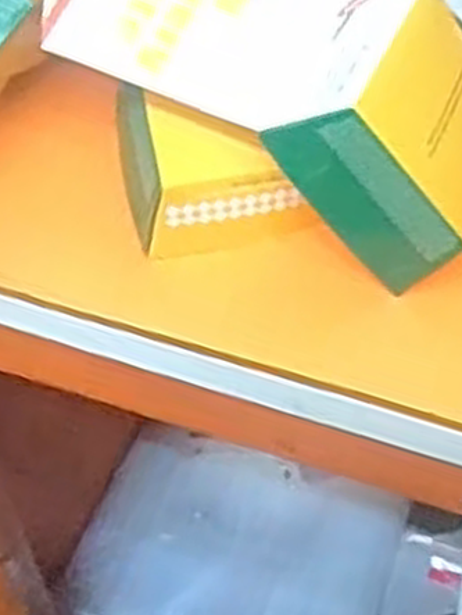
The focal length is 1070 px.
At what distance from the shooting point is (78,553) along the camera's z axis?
3.726 feet

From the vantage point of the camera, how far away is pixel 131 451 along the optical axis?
1.194m

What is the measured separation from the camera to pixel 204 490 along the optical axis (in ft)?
3.889

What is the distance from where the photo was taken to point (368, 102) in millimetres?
445

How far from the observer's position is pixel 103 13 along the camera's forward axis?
49.0 cm

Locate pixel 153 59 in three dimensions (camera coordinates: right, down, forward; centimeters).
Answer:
(-3.5, -11.2, 48.3)

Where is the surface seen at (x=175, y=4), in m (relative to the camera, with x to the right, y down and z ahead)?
(-0.025, -0.139, 0.490)

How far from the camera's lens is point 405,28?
46.4cm

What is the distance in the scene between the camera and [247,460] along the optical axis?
1.188 m

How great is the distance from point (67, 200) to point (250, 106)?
4.92 inches

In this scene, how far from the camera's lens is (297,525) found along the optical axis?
3.760 ft

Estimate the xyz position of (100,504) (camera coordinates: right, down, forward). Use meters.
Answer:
(-0.137, 0.209, 1.165)

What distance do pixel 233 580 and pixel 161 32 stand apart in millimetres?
761

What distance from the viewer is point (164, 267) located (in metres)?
0.532
